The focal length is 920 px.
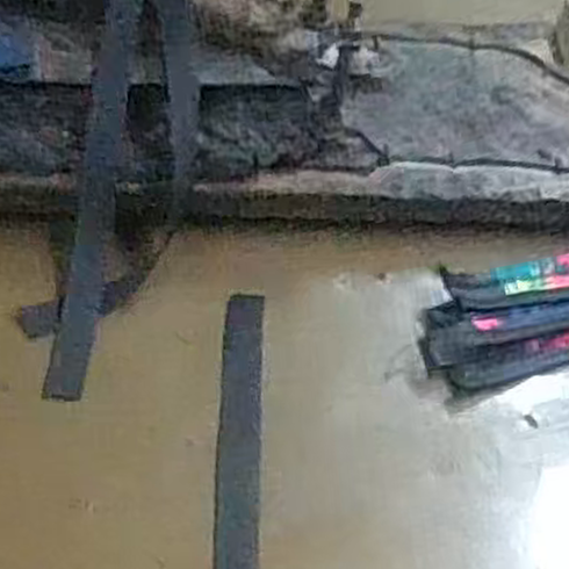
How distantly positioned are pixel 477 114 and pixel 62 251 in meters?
0.226

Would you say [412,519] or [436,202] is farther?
[436,202]

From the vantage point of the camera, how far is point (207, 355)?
408mm

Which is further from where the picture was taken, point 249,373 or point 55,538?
point 249,373

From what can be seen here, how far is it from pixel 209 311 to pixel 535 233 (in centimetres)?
16.2

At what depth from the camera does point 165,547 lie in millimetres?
346

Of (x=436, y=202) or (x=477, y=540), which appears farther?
(x=436, y=202)

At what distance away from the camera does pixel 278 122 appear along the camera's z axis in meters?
0.443

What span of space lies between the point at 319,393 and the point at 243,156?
0.119 m

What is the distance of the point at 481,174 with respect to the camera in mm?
459

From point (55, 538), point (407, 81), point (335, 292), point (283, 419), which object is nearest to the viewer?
point (55, 538)

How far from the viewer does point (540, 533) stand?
366mm

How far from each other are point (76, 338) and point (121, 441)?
0.058 metres

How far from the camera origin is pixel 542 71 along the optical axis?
522 mm

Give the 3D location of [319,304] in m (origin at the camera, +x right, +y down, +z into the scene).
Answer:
(0.016, 0.010, 0.434)

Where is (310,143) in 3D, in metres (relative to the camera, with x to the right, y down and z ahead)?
(0.012, -0.066, 0.444)

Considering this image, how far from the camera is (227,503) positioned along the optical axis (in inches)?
14.15

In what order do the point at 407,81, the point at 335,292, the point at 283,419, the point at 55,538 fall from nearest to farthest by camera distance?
the point at 55,538, the point at 283,419, the point at 335,292, the point at 407,81

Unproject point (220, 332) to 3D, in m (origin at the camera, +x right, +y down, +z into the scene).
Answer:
(-0.029, 0.022, 0.416)

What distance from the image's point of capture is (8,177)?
1.422 feet

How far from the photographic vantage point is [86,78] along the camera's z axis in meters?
0.443

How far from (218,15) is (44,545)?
0.838ft

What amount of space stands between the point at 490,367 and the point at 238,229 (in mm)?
131
